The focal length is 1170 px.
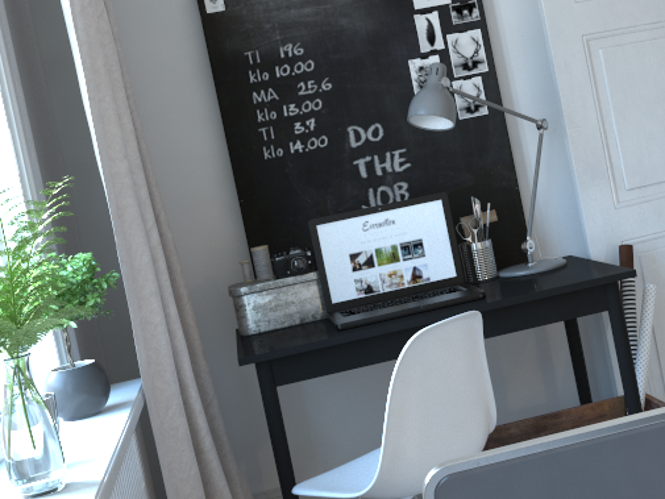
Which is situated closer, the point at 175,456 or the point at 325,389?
the point at 175,456

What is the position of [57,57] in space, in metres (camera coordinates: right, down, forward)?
(-0.90, -0.63, 3.90)

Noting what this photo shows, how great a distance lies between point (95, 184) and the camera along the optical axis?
394 centimetres

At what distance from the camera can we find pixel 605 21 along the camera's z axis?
3.91 metres

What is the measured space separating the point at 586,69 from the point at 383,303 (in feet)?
3.59

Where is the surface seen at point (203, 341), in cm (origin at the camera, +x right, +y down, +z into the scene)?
(-43, 31, 400)

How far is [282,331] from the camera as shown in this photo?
3.59 meters

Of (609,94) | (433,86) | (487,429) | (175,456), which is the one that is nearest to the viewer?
(487,429)

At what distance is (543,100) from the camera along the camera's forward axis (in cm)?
406

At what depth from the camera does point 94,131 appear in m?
3.01

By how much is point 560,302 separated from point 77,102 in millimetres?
1726

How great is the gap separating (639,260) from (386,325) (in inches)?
45.9

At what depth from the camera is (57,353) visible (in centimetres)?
308

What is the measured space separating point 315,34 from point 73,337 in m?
1.34

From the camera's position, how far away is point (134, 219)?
3.16 meters

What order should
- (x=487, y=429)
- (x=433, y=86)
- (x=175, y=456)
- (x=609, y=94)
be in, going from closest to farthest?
(x=487, y=429)
(x=175, y=456)
(x=433, y=86)
(x=609, y=94)

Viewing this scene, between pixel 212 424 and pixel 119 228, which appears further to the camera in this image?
pixel 212 424

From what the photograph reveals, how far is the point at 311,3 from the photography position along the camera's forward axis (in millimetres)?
3907

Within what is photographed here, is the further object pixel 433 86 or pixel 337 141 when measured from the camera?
pixel 337 141

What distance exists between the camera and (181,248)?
3972 millimetres

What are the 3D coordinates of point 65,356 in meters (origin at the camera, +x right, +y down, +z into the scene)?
(-0.69, 0.27, 3.10)

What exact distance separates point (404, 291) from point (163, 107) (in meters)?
1.03

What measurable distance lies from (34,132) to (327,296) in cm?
99
